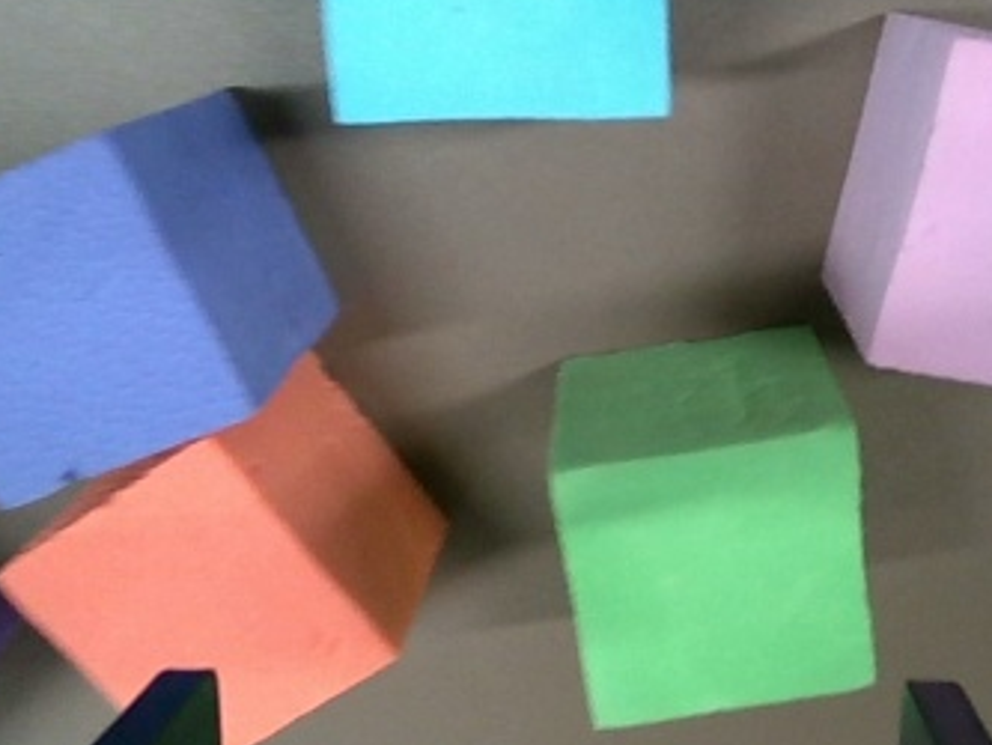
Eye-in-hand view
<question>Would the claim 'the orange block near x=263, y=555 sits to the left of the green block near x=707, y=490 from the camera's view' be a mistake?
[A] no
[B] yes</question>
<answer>A</answer>
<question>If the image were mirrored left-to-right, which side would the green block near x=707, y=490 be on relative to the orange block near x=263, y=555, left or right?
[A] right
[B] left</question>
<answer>B</answer>
